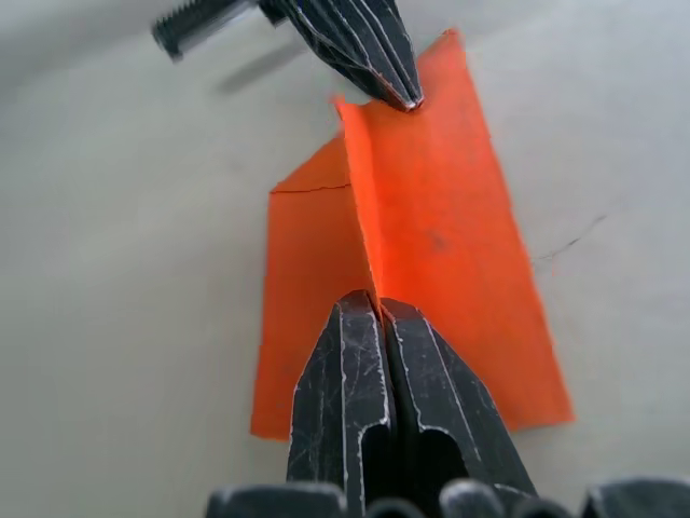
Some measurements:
What is the Euclidean distance between the point at x=675, y=302 and the point at x=348, y=398?
A. 0.204 metres
B. 0.096 metres
B. 0.096 metres
What is the Euclidean distance between the point at x=445, y=154 and the point at x=502, y=357?
A. 0.014 metres
B. 0.067 metres
C. 0.040 metres
D. 0.023 metres
B. 0.067 metres
What is the Euclidean distance between the point at x=332, y=389 and the point at x=565, y=199?
A. 0.055 metres
B. 0.100 metres
B. 0.100 metres
How much distance separates the camera from the point at x=675, y=302?
A. 0.107 metres
B. 0.203 metres
A. 0.107 metres
Could you estimate how far the point at x=546, y=383 is from the camera?
A. 0.050 metres
B. 0.099 metres
B. 0.099 metres
The point at x=348, y=398 — depth?
A. 0.043 metres
B. 0.062 metres
B. 0.062 metres
Now determine: the point at x=332, y=389 or the point at x=565, y=199, which is farther from the camera?
A. the point at x=565, y=199
B. the point at x=332, y=389
A. the point at x=565, y=199
Where along the depth axis is the point at x=445, y=154, counting from the camera?
A. 0.492 metres
B. 0.136 metres
C. 0.208 metres
D. 0.320 metres
B. 0.136 metres
